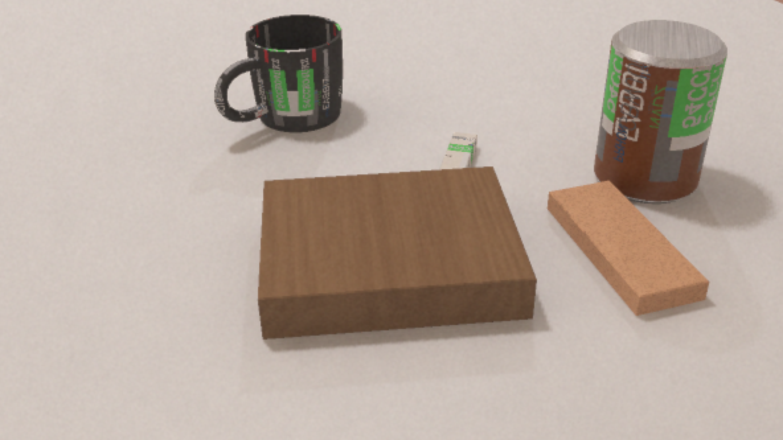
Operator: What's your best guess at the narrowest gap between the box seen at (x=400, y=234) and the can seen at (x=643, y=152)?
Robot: 8.2 centimeters
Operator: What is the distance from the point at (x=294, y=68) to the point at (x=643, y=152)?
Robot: 26.6 centimeters
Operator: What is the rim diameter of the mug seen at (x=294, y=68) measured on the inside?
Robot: 7.2 centimeters
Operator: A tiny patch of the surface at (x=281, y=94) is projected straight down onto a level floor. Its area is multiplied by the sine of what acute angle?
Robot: 3 degrees
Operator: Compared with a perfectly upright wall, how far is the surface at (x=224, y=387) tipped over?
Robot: 90 degrees
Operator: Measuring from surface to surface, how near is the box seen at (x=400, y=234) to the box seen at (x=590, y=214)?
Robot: 3.7 centimeters
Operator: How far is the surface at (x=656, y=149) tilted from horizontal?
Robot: 90 degrees
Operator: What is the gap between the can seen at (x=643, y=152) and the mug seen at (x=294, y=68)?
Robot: 20.9 centimeters
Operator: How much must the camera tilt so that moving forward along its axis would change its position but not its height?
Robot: 35 degrees
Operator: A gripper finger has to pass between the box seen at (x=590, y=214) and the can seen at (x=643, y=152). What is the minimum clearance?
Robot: 0.5 centimeters
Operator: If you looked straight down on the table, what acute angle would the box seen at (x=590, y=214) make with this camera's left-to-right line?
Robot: 73 degrees
